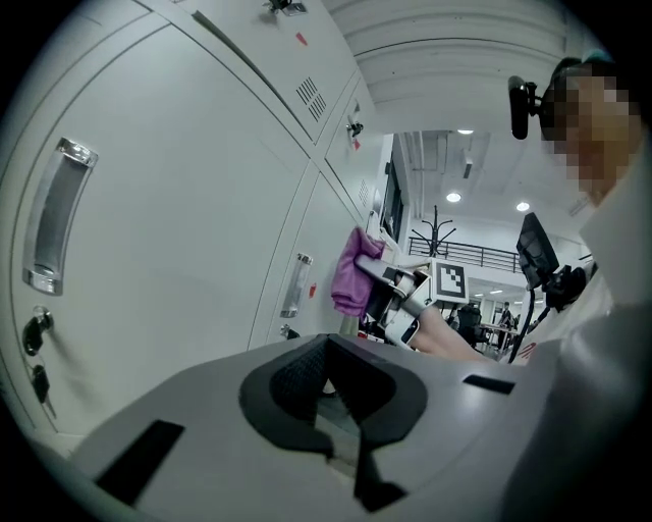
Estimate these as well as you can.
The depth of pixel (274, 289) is 0.211 meters.
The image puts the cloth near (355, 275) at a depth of 0.268 meters.
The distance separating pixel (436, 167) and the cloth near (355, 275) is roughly 5.364 meters.
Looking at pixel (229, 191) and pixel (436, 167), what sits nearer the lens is pixel (229, 191).
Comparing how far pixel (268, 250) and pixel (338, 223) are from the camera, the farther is pixel (338, 223).
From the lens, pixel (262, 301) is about 0.195 meters away.
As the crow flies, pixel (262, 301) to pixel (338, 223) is 0.228 meters.
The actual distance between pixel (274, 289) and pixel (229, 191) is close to 0.137 meters.
